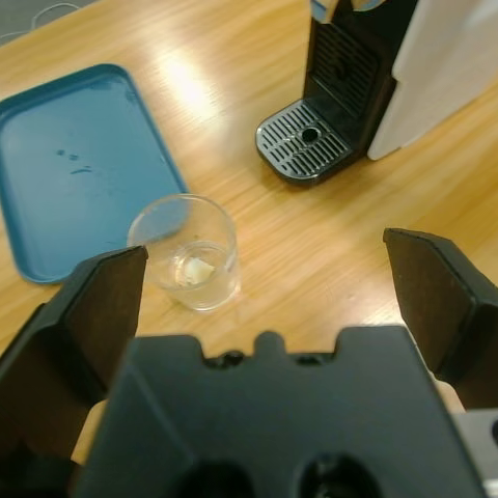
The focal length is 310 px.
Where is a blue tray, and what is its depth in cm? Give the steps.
Location: (74, 165)
Opposite edges: (0, 206), (155, 129)
Apparent span = sqrt((155 - 0)**2 + (206 - 129)**2) = 173 px
Physical span ~ 17.2 cm
Depth = focal length * physical span / apparent span = 310 * 17.2 / 173 = 30.8 cm
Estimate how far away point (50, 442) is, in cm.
7.0
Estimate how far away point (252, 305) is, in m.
0.279
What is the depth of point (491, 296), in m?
0.074
